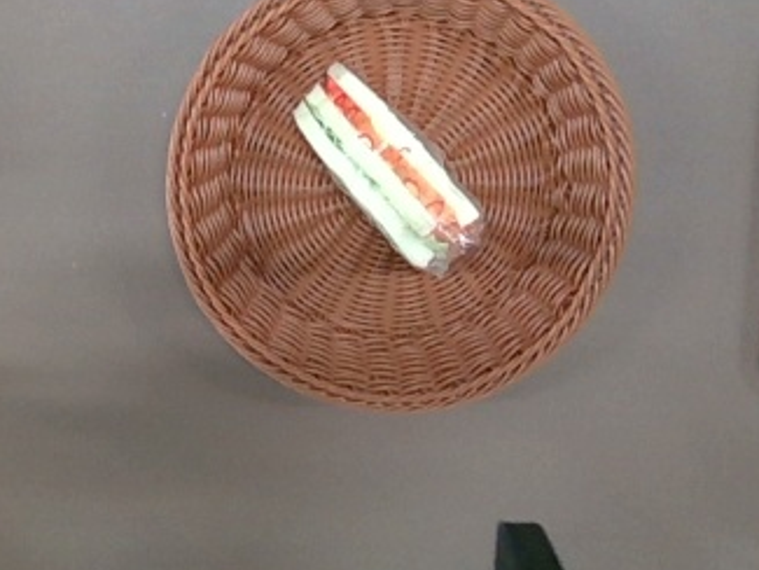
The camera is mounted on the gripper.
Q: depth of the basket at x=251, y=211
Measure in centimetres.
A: 62 centimetres
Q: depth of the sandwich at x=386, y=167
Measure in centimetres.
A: 52 centimetres
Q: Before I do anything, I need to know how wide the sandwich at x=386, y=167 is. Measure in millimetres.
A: 51 millimetres
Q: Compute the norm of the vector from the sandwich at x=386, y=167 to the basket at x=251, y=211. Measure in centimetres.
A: 13 centimetres
